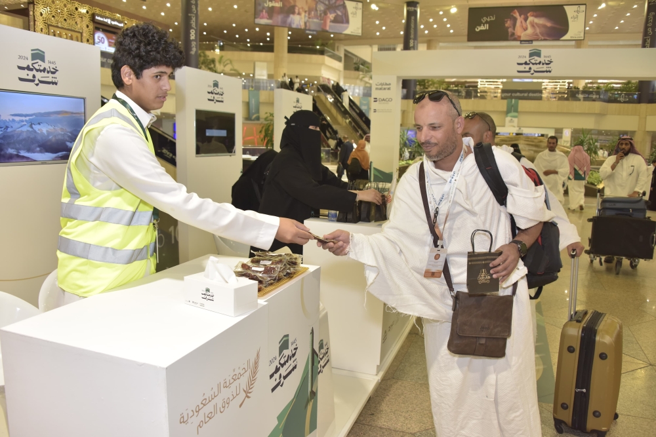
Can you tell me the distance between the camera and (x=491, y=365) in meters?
2.16

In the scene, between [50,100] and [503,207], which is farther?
[50,100]

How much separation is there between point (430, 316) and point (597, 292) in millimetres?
4467

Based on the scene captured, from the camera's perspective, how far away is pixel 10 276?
12.1 feet

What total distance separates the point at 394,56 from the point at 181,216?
6939 millimetres

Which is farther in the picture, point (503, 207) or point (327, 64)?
point (327, 64)

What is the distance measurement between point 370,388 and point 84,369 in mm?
2230

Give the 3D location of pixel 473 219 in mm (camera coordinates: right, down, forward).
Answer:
(613, 3, 2119)

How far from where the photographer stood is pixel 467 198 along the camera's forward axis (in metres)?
2.10

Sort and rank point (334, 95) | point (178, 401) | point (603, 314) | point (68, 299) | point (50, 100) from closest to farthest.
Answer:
point (178, 401) → point (68, 299) → point (603, 314) → point (50, 100) → point (334, 95)

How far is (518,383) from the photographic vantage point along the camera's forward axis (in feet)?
6.97

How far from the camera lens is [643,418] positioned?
307cm

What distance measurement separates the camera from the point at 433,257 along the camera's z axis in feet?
6.82

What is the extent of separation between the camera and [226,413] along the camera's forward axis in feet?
4.84

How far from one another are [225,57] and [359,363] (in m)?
23.5

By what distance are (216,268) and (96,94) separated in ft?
10.8

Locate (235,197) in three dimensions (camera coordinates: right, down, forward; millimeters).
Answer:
(-808, -183, 4391)

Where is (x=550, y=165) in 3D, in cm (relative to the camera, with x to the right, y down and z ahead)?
(474, -113, 1077)

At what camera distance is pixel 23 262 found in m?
3.77

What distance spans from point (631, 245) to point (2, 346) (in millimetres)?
6557

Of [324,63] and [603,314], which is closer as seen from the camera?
[603,314]

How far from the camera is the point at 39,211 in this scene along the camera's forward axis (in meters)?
3.81

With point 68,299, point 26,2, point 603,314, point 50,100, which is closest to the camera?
point 68,299
